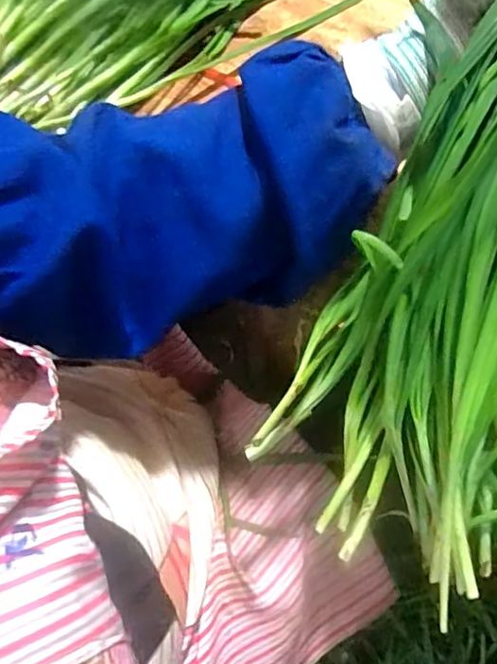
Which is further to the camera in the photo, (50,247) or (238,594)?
(238,594)

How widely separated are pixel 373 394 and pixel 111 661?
0.585 feet

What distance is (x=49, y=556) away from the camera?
24.6cm

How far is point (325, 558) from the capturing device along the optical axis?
445mm

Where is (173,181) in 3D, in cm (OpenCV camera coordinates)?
(-3.5, -7.6, 28.9)

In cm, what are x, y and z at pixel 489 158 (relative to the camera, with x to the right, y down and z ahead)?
(11.6, -8.3, 26.0)

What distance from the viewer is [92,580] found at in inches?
10.34

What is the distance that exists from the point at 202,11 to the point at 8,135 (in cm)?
24.2

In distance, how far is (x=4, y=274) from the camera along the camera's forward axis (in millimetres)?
254

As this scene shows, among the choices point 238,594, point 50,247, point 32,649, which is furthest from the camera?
point 238,594

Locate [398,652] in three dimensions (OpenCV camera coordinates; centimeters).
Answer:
(20.8, 42.9, 76.9)

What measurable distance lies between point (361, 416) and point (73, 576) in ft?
0.539

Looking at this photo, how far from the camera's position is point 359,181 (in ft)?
0.940

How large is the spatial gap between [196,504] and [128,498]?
0.216ft

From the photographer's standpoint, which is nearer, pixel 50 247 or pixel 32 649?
pixel 32 649

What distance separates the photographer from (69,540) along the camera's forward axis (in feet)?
0.838

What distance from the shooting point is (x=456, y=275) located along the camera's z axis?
0.276m

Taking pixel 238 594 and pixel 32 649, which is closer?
pixel 32 649

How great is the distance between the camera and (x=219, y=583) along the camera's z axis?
398mm

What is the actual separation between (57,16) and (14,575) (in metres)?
0.347

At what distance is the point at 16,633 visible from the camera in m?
0.220

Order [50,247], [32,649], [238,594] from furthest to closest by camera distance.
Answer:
[238,594]
[50,247]
[32,649]

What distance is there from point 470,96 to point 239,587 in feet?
1.101
